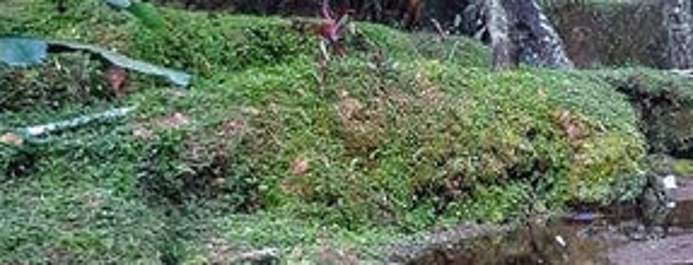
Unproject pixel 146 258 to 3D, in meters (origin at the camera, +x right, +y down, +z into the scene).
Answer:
(-0.82, 0.52, 5.39)

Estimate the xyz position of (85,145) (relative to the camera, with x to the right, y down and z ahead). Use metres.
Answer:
(-1.26, 0.06, 6.39)

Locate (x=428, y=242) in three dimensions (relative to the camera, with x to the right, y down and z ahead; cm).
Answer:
(45, 60, 720)

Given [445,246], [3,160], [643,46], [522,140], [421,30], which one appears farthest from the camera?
[643,46]

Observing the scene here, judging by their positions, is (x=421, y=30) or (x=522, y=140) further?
(x=421, y=30)

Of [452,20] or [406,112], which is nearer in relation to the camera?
[406,112]

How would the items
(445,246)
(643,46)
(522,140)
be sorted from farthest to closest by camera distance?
(643,46) → (522,140) → (445,246)

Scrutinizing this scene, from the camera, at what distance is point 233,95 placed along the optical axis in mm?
7252

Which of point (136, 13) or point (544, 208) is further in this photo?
point (544, 208)

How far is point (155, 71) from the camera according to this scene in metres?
3.57

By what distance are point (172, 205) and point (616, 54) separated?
30.0 feet

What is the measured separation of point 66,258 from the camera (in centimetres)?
517

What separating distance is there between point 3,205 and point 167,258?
0.75m

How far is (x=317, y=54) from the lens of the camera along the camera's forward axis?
8143mm

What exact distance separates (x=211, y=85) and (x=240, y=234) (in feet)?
5.17

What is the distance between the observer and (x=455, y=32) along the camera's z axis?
12446 mm

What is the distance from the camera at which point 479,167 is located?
8.11m

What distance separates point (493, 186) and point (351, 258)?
8.69 ft

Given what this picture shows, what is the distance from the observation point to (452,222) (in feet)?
25.2

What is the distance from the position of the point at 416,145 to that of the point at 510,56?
7.88 feet

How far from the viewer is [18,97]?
719cm

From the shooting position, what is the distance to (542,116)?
890cm

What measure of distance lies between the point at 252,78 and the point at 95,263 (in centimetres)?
251
